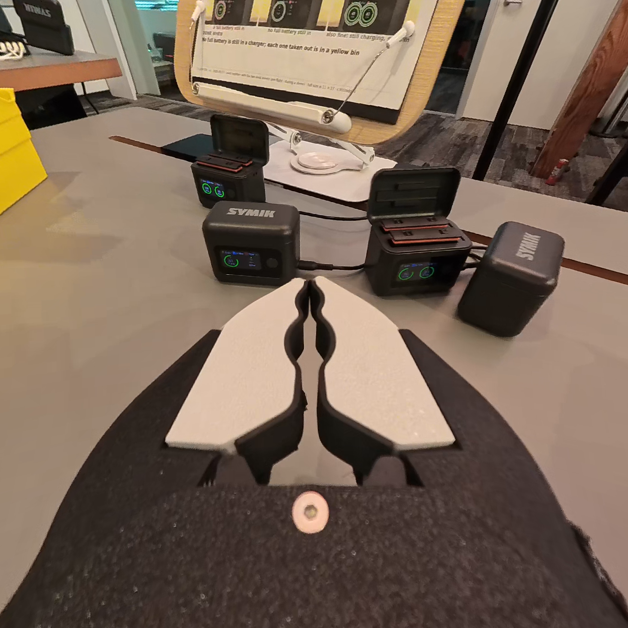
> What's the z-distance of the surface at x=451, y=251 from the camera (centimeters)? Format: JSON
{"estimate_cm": 23.5}
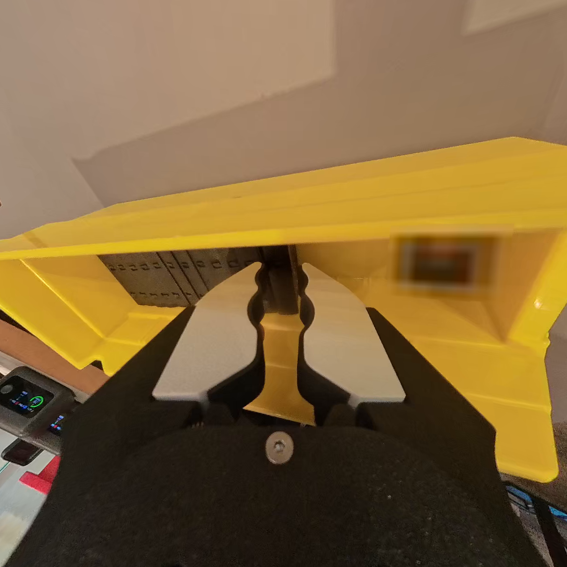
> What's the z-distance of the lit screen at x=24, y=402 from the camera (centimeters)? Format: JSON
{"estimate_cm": 29.0}
